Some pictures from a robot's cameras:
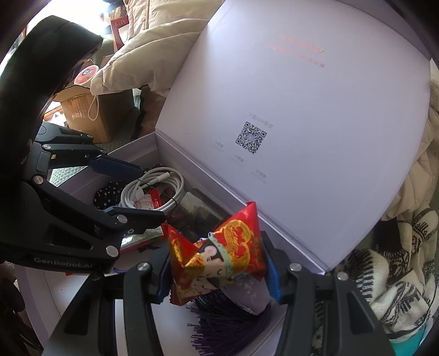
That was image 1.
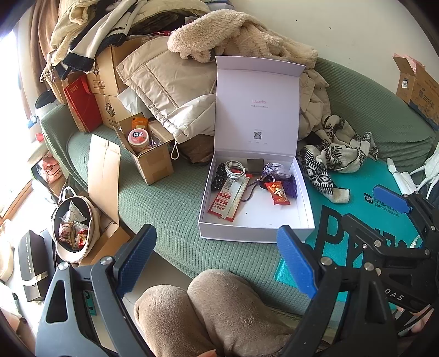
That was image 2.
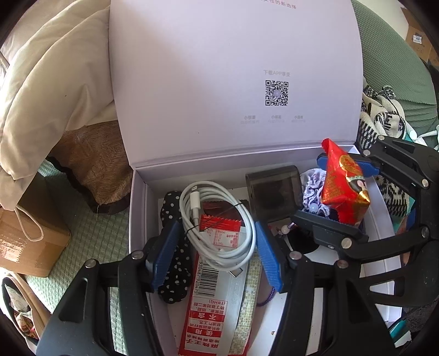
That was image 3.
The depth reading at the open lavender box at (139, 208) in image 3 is 11.2 centimetres.
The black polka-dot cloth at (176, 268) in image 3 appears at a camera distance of 11.2 centimetres.
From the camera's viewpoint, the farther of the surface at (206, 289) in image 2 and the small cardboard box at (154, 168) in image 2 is the small cardboard box at (154, 168) in image 2.
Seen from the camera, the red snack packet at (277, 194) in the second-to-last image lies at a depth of 37.1 centimetres.
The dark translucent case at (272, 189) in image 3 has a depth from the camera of 13.2 centimetres.
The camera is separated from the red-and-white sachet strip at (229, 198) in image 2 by 39.2 centimetres.
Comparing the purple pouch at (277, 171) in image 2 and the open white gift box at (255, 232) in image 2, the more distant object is the purple pouch.
